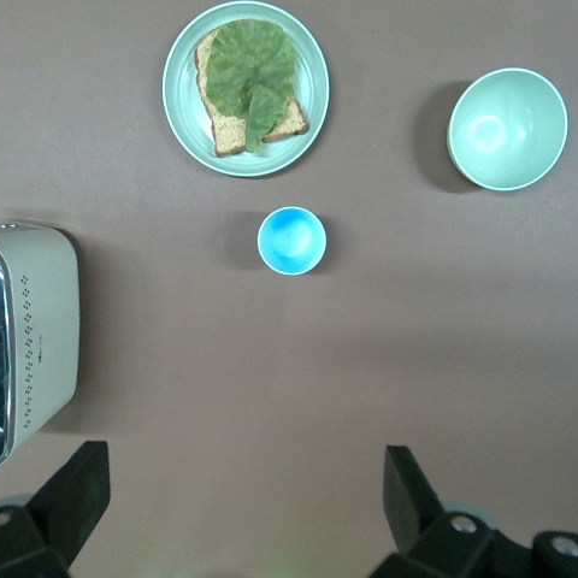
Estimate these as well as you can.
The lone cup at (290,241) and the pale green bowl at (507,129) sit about 29.9 cm from each other.
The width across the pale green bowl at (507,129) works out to 13.4 cm.
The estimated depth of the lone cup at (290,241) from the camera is 59.9 cm.
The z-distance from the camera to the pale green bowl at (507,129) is 56.8 cm.
